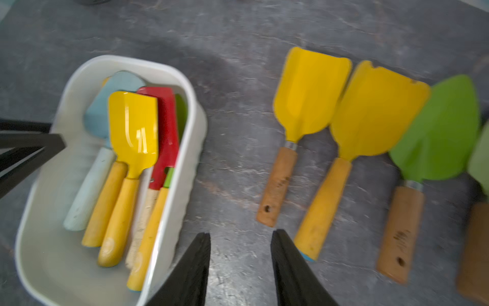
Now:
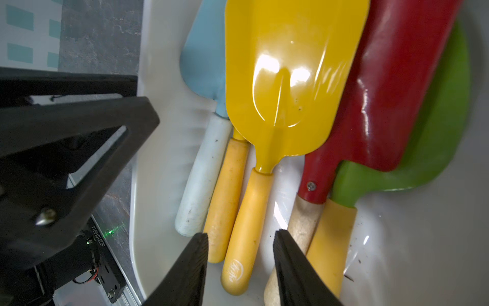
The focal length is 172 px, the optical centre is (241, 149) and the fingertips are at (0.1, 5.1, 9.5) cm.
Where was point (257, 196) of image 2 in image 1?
[127, 193]
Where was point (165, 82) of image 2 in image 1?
[71, 128]
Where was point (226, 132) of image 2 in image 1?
[111, 156]
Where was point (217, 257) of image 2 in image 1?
[96, 241]
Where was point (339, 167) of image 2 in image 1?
[167, 171]
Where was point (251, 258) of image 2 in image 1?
[121, 234]
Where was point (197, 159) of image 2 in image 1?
[88, 174]
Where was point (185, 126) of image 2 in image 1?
[82, 153]
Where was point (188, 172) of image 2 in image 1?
[79, 184]
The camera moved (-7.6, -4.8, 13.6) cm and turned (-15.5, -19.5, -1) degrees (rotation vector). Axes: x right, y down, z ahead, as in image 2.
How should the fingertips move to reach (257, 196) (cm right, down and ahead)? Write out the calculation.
Match in image 1: (127, 193)
Lens distortion: small
With the camera's turn undone = (127, 193) rotated by (15.5, 19.5, 1) degrees = (200, 141)
Disparity in x = 200 - 257 = -57 px
Pixels from centre = 200 - 241 = -41 px
Depth = (focal length · move right - pixels from centre · move ahead) / disparity = (172 · (-7.6) - (-41) · 13.6) / (-57) = (-1307.2 - (-557.6)) / (-57) = -749.6 / (-57) = 13.2 cm
Right of the camera ≈ 1.3 cm
Down from the camera ≈ 3.4 cm
From the fingertips = (right, down, depth) - fingertips = (1.3, 3.4, 13.2) - (0.1, 5.1, 9.5) = (1.2, -1.7, 3.7) cm
Between the fingers? no
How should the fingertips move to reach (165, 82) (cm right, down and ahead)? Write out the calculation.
Match in image 1: (71, 128)
Lens distortion: small
With the camera's turn undone = (71, 128) rotated by (15.5, 19.5, 1) degrees = (154, 86)
Disparity in x = 154 - 165 = -11 px
Pixels from centre = 154 - 241 = -87 px
Depth = (focal length · move right - pixels from centre · move ahead) / disparity = (172 · (-7.6) - (-87) · 13.6) / (-11) = (-1307.2 - (-1183.2)) / (-11) = -124 / (-11) = 11.3 cm
Right of the camera ≈ -5.0 cm
Down from the camera ≈ -4.1 cm
From the fingertips = (right, down, depth) - fingertips = (-5.0, -4.1, 11.3) - (0.1, 5.1, 9.5) = (-5.1, -9.2, 1.8) cm
Between the fingers? no
